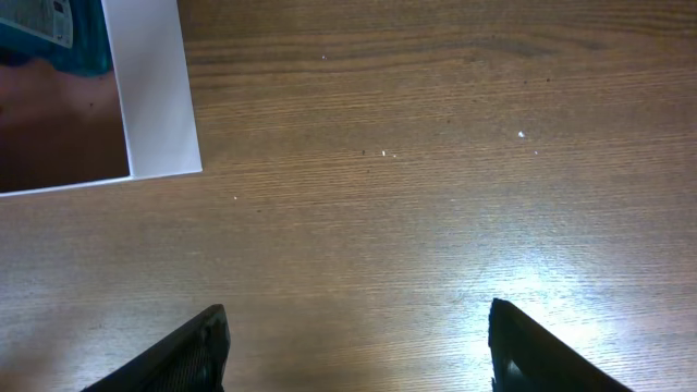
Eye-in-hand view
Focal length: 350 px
The lateral offset of the teal bottle at (51,28) from the gripper fingertips is 18.8 centimeters left.
The gripper-frame vertical offset from the gripper line to the teal bottle at (51,28) comes out to 7.5 centimeters up.
Along where the gripper points, the separation between its tips and the teal bottle at (51,28) is 17.3 centimeters.
